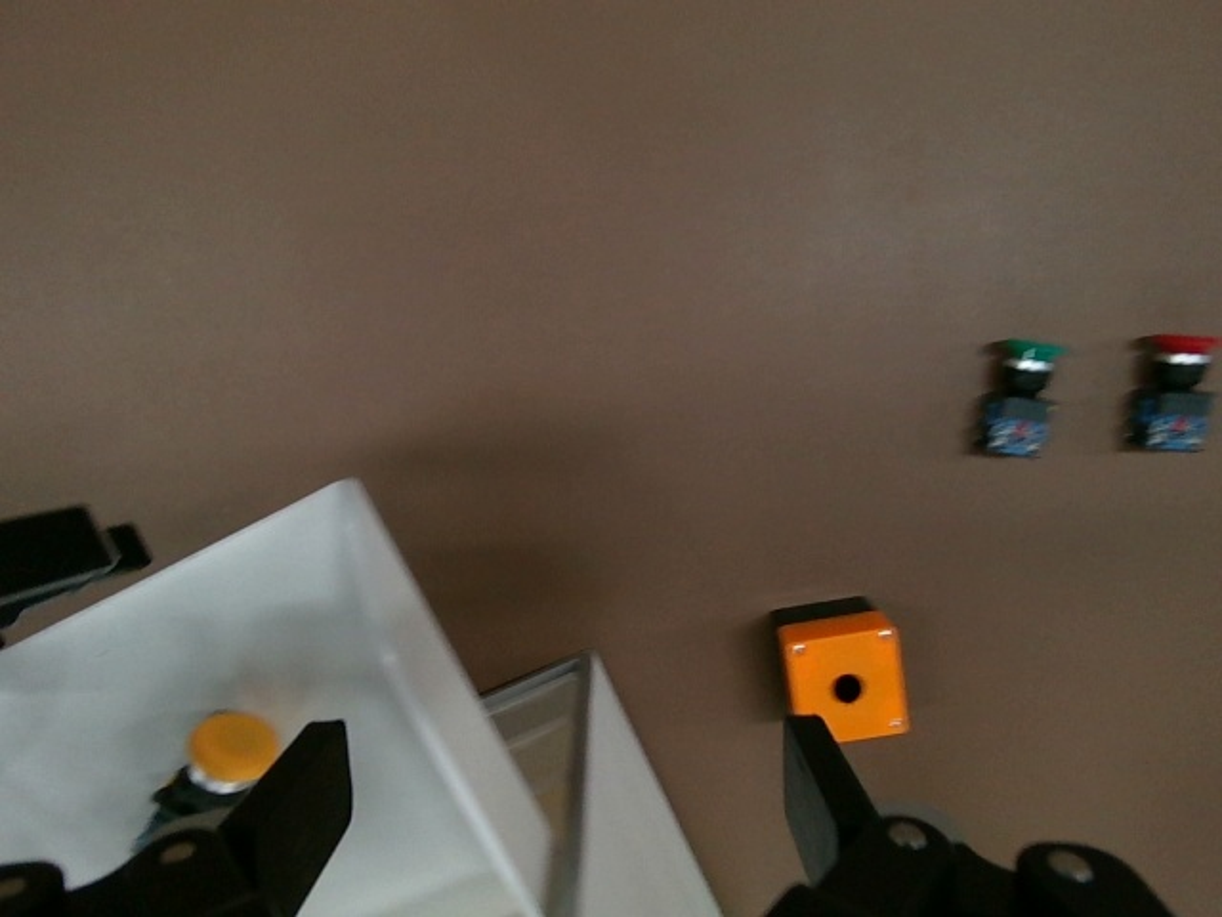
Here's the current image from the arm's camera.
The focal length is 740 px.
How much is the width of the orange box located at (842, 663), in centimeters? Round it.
About 8 centimetres across.
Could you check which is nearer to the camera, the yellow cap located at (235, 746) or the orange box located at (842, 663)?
The yellow cap, I think.
